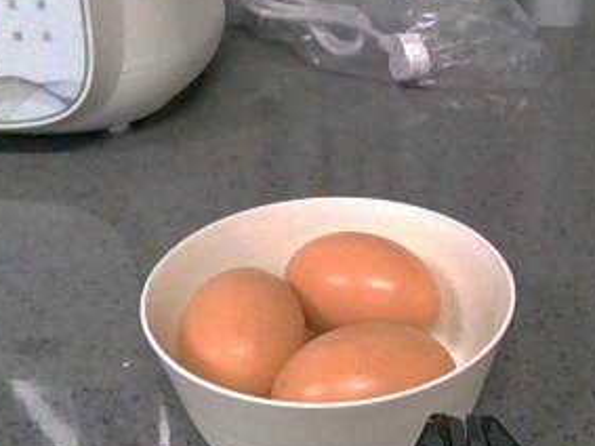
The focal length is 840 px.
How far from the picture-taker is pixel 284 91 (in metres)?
0.557

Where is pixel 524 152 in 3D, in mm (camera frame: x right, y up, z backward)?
(127, 39, -459)

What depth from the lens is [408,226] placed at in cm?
30.4

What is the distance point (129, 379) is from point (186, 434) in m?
0.038

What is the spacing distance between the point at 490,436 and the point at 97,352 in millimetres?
248

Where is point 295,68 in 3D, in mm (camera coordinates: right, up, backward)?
(-1, 108, -594)

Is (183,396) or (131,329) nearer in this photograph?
(183,396)

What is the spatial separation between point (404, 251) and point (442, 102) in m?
0.257

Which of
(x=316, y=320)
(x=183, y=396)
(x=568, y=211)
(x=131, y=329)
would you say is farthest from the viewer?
(x=568, y=211)

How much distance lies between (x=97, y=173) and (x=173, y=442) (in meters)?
0.219

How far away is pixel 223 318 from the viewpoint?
26.3cm

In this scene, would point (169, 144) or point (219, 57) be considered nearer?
point (169, 144)

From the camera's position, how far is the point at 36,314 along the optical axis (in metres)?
0.344

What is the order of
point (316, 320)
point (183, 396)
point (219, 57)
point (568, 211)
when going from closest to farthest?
point (183, 396)
point (316, 320)
point (568, 211)
point (219, 57)

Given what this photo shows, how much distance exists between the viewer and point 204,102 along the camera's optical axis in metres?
0.547

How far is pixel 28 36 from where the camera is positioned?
1.436 ft

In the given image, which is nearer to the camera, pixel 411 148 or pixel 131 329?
pixel 131 329

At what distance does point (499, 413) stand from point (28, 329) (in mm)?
184

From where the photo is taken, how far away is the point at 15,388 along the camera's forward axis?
0.303 m

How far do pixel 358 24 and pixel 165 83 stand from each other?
164mm

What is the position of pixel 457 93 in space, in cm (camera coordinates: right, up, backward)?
(10.4, 8.4, -54.1)

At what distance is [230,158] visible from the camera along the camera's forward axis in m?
0.467

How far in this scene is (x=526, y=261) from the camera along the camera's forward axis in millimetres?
358
